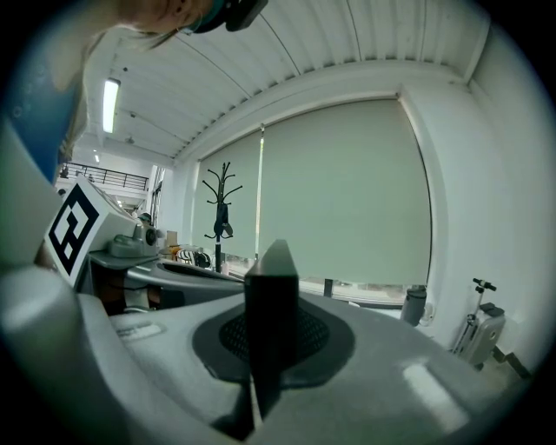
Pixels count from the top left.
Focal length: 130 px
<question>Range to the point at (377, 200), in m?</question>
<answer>1.03 metres</answer>
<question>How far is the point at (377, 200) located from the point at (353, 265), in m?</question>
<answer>0.64 metres</answer>
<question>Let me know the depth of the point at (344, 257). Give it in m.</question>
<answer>1.14 metres</answer>
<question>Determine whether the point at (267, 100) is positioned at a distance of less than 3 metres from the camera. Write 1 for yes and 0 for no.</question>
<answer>1</answer>
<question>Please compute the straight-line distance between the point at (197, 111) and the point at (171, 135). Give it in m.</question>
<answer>0.97 metres</answer>
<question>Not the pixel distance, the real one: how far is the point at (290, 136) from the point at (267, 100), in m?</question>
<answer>0.63 metres</answer>
